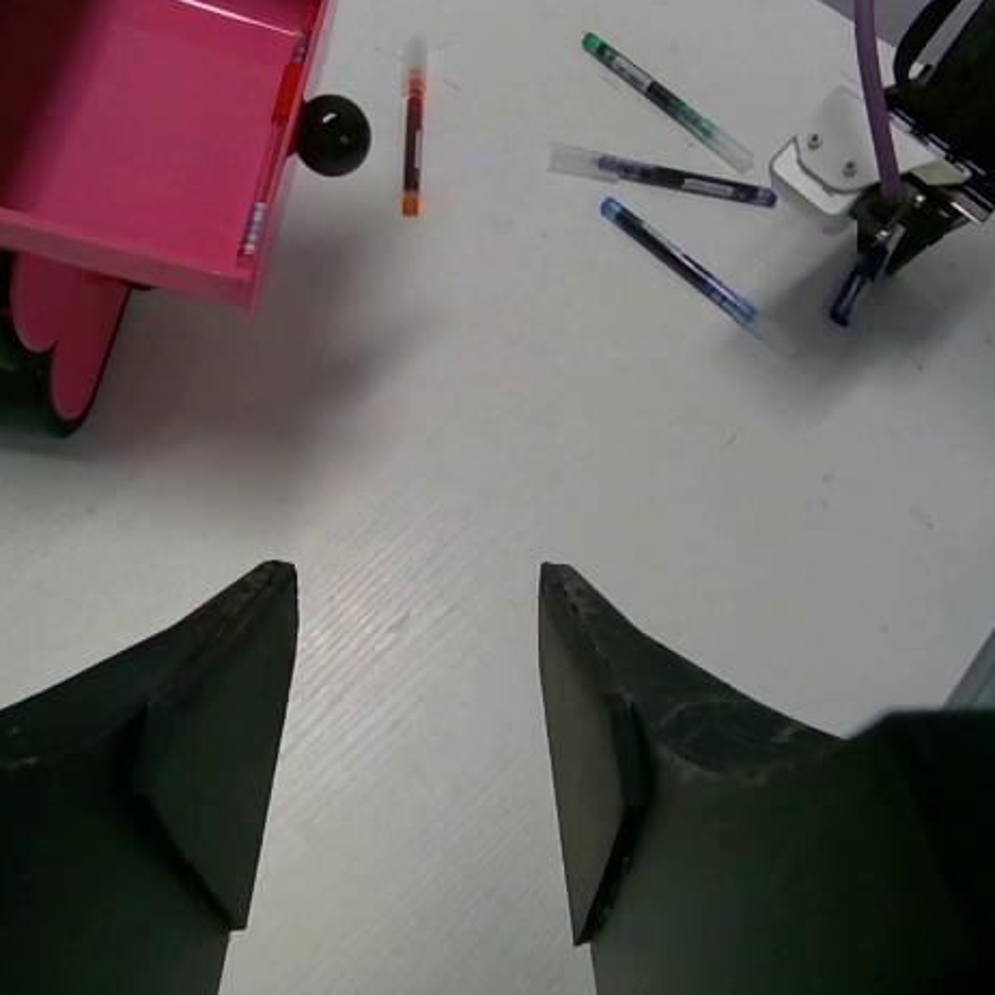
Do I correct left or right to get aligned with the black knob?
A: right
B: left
B
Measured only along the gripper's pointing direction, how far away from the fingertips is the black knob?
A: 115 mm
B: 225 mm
B
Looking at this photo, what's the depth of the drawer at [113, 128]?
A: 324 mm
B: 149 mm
A
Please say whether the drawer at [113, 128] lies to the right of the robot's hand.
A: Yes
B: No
B
